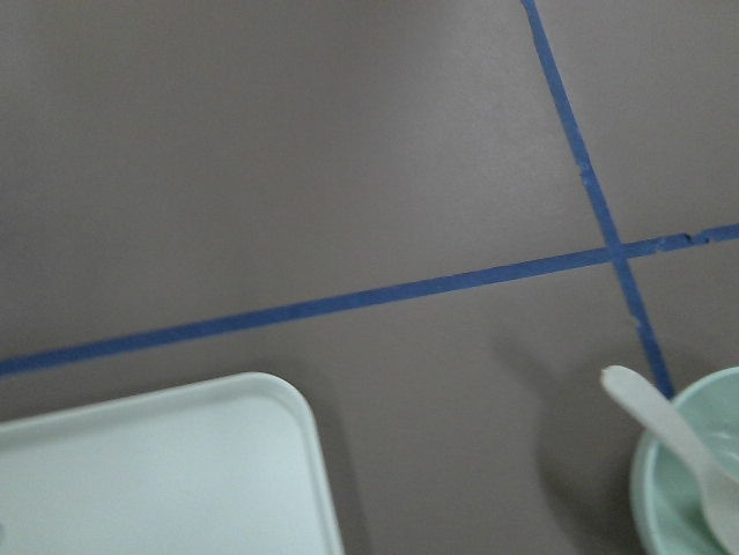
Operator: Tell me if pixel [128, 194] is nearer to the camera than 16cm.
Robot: no
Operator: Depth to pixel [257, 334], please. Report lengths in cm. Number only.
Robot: 33.7
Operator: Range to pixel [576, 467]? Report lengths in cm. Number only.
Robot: 31.4
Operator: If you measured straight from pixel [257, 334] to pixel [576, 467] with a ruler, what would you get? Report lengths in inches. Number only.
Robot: 8.2
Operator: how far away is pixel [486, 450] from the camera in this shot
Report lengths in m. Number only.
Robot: 0.319
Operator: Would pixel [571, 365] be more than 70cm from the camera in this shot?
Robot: no
